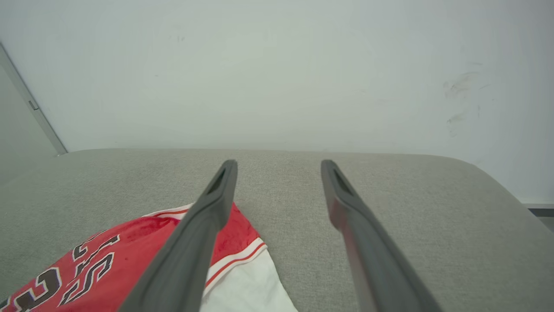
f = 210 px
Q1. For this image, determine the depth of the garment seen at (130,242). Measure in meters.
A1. The depth is 0.237 m.

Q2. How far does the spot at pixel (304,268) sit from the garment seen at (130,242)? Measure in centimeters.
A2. Roughly 20.4 cm.

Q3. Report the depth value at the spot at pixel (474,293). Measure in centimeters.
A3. Around 21.3 cm.

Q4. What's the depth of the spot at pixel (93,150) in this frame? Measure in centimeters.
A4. Looks like 60.9 cm.

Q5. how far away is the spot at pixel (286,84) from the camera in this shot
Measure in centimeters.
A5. The spot at pixel (286,84) sits about 58.7 cm away.

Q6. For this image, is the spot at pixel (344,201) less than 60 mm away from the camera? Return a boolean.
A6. False

